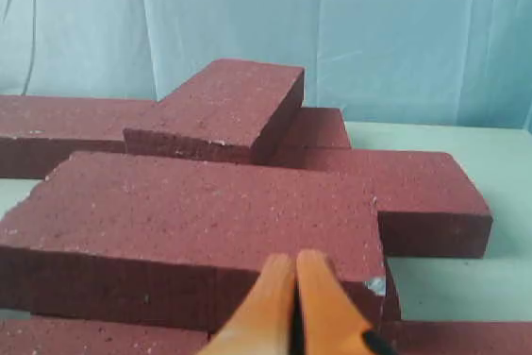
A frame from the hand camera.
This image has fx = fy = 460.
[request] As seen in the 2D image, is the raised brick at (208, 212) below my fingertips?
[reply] no
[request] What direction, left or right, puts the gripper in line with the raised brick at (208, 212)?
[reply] left
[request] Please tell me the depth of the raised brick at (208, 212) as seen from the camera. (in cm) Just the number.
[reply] 30.2
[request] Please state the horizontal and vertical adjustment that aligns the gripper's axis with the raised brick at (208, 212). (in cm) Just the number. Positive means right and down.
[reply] [-5.7, 6.4]
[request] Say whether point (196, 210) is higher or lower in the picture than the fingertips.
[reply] higher
